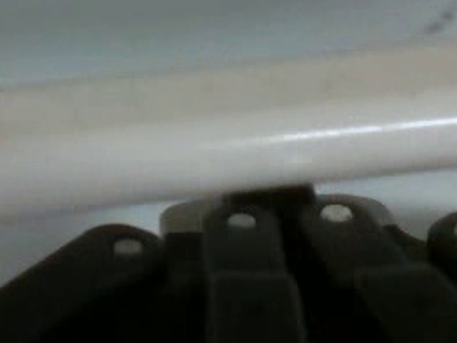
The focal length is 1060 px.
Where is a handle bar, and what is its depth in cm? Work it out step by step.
Pixel: (41, 161)
Edges: (66, 85), (80, 207)
Span in the image = √((80 − 66)² + (207 − 85)²) = 123 px
Actual span ≈ 2.0 cm
Distance = focal length × actual span / span in the image = 1060 × 2.0 / 123 = 17.2 cm
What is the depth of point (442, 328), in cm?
11.2
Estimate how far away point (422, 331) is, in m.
0.11
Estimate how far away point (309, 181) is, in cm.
16.9
